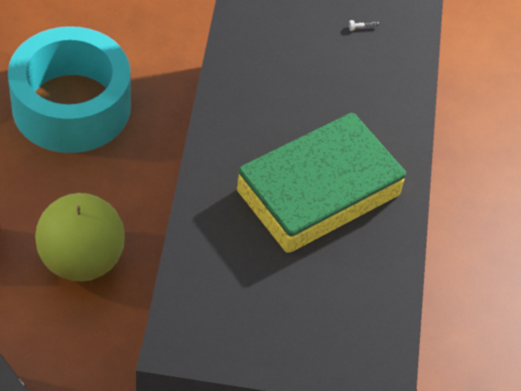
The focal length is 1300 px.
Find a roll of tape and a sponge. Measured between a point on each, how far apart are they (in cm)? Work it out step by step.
Roll of tape: pixel (64, 60), depth ≈ 119.5 cm
Sponge: pixel (320, 182), depth ≈ 83.9 cm
Offset in the image plane ≈ 24.6 cm
Depth offset = 119.5 − 83.9 = 35.6 cm
Distance = √(offset in the image plane² + depth offset²) = √(24.6² + 35.6²) = 43.3 cm
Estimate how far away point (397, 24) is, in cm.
96.0
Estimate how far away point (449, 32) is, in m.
1.281
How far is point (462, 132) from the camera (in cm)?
120.7
